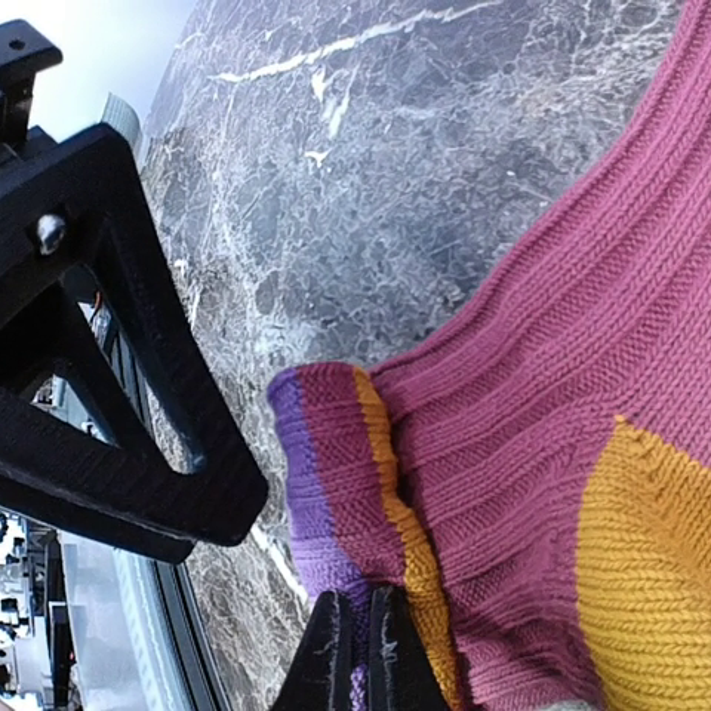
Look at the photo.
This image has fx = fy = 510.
Q: What left/right and up/down correction puts the sock seen at (615, 440) dead ahead of the jaws?
A: 3.6 centimetres to the right, 4.8 centimetres up
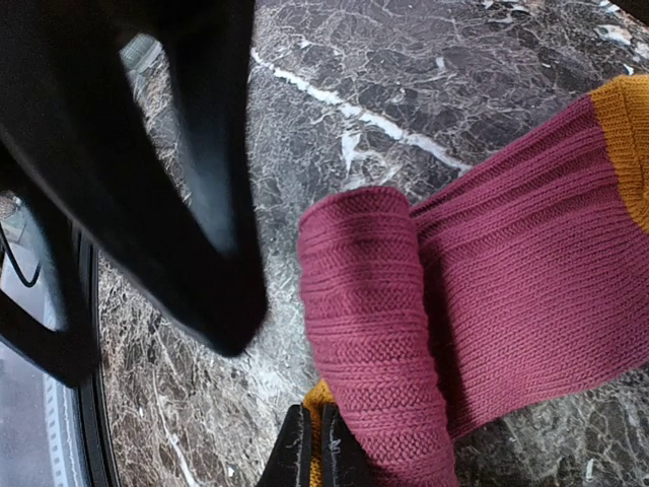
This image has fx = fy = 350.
Q: What left/right and up/down correction puts the sock seen at (530, 248) dead ahead of the jaws?
A: 5.7 centimetres to the right, 5.2 centimetres up
